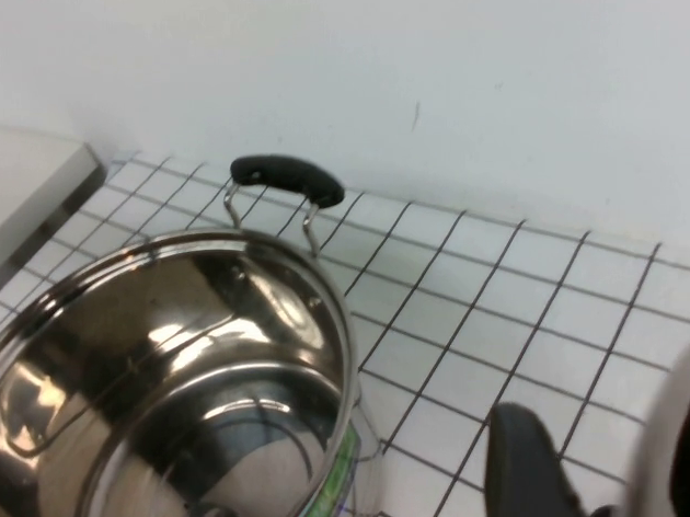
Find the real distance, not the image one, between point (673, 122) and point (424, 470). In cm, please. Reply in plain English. My estimate is 25.0 cm.
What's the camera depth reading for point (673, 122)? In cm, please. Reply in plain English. It's roughly 37.9 cm from the lens.
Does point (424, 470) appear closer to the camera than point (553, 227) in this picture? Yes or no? Yes
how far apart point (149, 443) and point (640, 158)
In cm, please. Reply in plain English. 36.0 cm
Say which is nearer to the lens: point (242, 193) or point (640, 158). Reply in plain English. Point (640, 158) is nearer.
